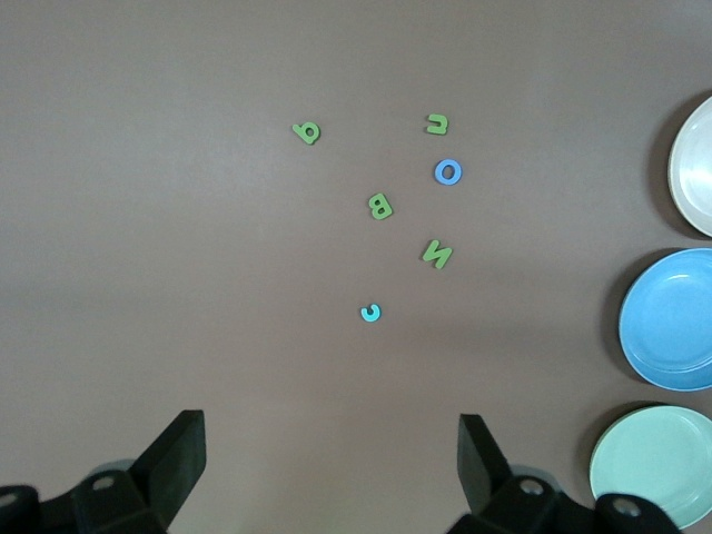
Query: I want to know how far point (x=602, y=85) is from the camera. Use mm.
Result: 552
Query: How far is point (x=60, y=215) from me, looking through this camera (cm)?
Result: 57.6
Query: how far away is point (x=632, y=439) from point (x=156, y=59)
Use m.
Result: 0.840
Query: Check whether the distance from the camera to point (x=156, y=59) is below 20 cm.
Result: No.
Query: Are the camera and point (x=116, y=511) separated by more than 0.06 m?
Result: Yes.
